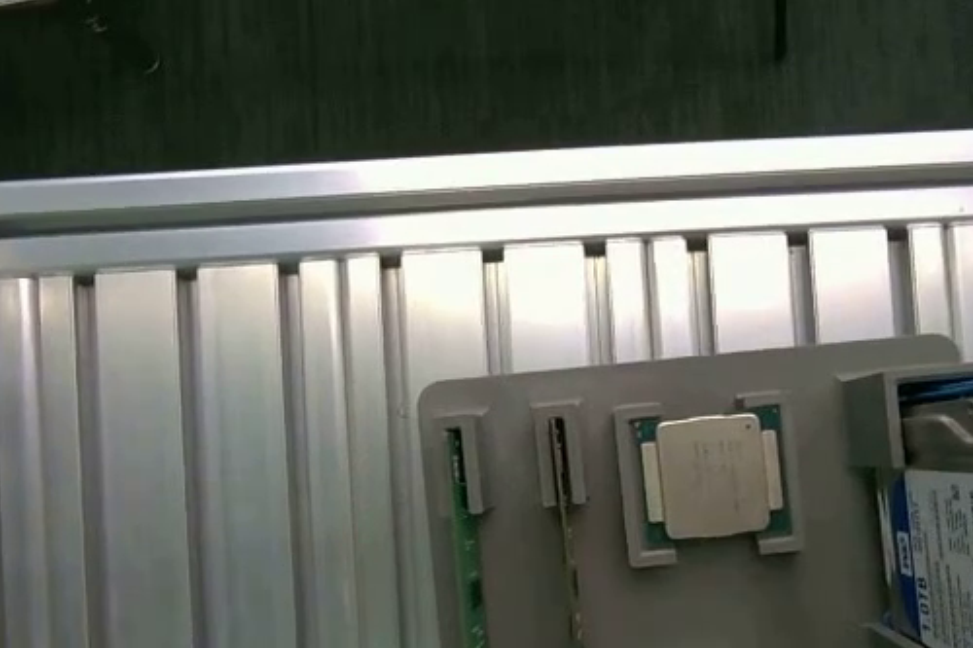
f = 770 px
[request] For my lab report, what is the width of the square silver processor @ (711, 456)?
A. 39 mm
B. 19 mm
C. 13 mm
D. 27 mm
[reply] A
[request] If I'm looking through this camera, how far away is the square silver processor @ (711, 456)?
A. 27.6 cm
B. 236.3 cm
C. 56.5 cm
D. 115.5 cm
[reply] A
